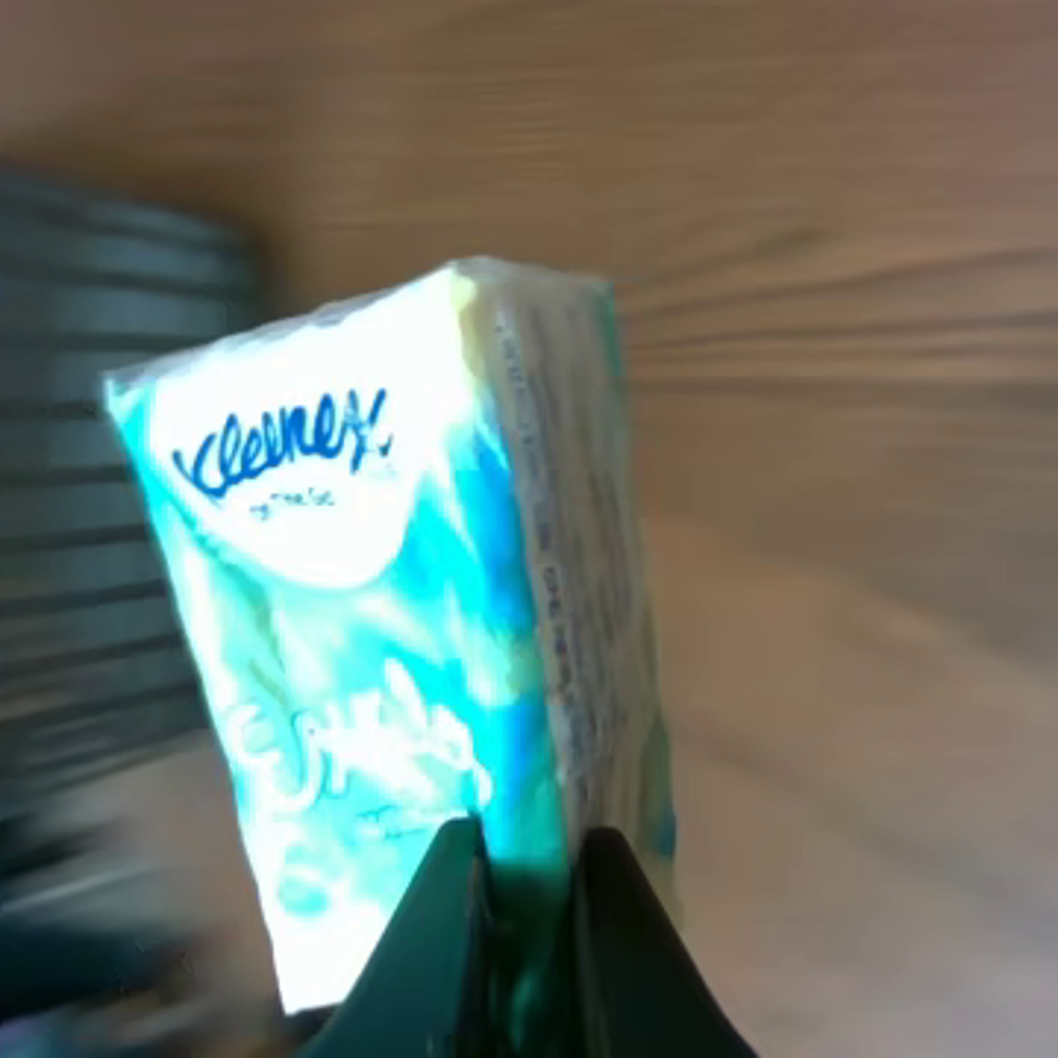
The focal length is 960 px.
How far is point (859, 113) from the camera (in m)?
0.32
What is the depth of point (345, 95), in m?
0.52
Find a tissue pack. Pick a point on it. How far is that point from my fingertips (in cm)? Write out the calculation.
Where the fingertips would meet: pixel (556, 875), depth: about 9.5 cm
Tissue pack: pixel (415, 592), depth: about 8.4 cm
Ahead = object depth - fingertip depth = 8.4 - 9.5 = -1.1 cm
Right of the fingertips: about -1.2 cm
Down from the fingertips: about -2.9 cm
Straight-line distance = sqrt(ahead^2 + right^2 + down^2) = sqrt((-1.1)^2 + (-1.2)^2 + (-2.9)^2) = 3.3 cm
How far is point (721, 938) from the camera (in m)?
0.37
